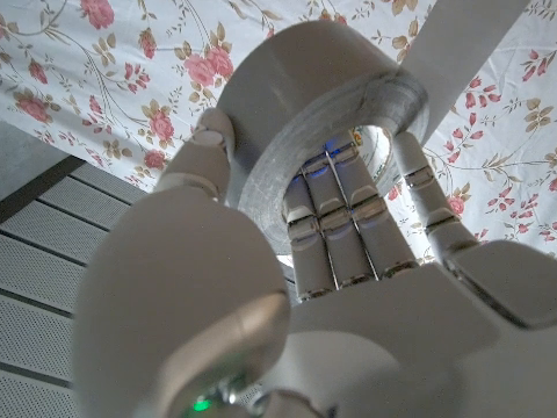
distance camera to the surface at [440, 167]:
20 inches
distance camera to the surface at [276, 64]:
4 inches
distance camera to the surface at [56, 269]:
44 inches
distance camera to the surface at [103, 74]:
23 inches
